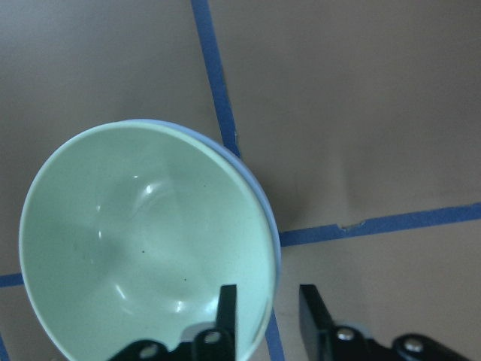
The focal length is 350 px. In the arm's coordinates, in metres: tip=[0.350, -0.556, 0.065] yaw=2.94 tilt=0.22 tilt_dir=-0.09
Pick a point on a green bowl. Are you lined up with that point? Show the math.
Green bowl: pixel (144, 217)
Where the gripper would land: (268, 304)
Error right in the picture ~ -0.086 m
Error up in the picture ~ 0.027 m
Picture right, in the arm's axes = (cos(yaw), sin(yaw)) = (cos(2.94), sin(2.94)) = (-0.980, 0.200)
Picture up, in the arm's axes = (-sin(yaw), cos(yaw)) = (-0.200, -0.980)
Move = error right * picture right + error up * picture up = -0.086 * (-0.980, 0.200) + 0.027 * (-0.200, -0.980) = (0.079, -0.044) m
New position = tip + move = (0.350, -0.556) + (0.079, -0.044) = (0.429, -0.600) m
Distance to move = sqrt(0.079**2 + (-0.044)**2) = 0.090 m
Lined up (within 0.02 m)? 0.090 >= 0.02, so no
